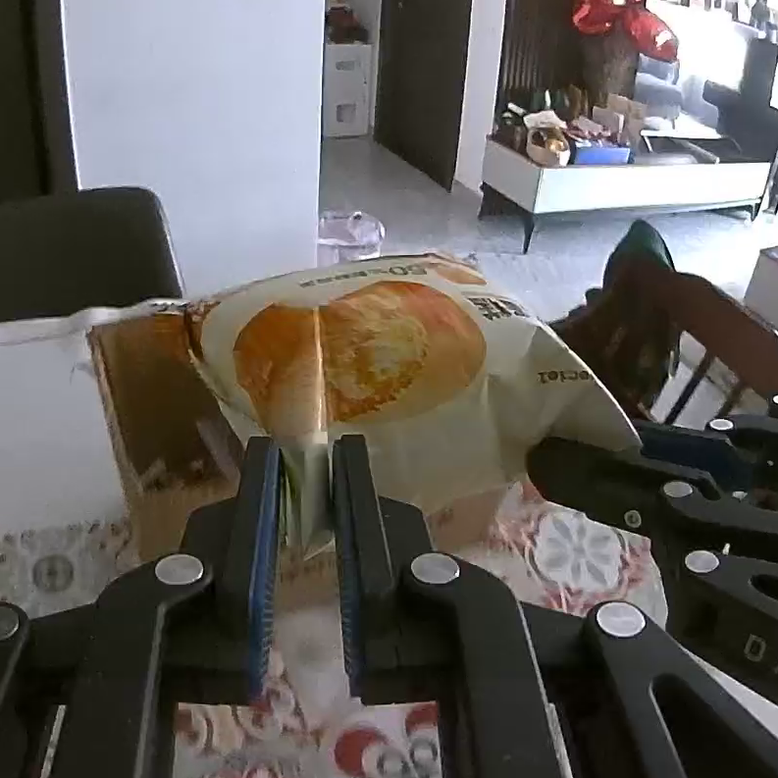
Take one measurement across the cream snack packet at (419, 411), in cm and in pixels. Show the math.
Physical span: about 6.5 cm
Endpoints: (371, 260), (448, 502)
Apparent span = sqrt((448 - 371)^2 + (502 - 260)^2) = 254 px
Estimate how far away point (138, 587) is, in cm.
7.4
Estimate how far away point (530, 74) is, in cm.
239.7
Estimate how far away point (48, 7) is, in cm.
107.1
